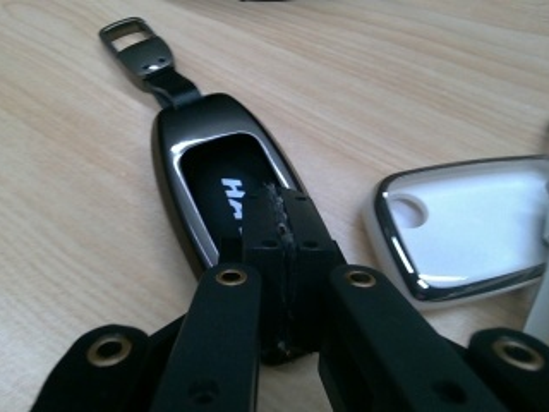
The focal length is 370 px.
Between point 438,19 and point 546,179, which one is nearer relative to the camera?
point 546,179

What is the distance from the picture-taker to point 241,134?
0.11 meters

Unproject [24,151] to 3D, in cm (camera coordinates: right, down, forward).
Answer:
(-9.0, -2.0, 12.7)

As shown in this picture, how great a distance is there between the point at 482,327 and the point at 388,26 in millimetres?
135

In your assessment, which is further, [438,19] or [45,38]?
[438,19]

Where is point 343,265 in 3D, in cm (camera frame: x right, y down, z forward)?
(1.4, 1.2, 7.7)

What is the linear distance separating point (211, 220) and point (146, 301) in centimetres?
3.5

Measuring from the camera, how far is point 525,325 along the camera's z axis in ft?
0.34

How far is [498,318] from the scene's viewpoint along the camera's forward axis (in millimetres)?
115

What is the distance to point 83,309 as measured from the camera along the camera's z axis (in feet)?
0.34

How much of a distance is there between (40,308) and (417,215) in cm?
11.6

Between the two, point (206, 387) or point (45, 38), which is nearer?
point (206, 387)

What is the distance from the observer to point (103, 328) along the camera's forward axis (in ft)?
0.19

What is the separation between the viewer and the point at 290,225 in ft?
0.28

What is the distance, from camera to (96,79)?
0.481 feet

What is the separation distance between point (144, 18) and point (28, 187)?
97 millimetres

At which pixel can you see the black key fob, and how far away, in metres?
(211, 150), 0.103 metres

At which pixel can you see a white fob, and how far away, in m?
(470, 217), 0.119 m

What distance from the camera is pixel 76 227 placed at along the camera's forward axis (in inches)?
4.53
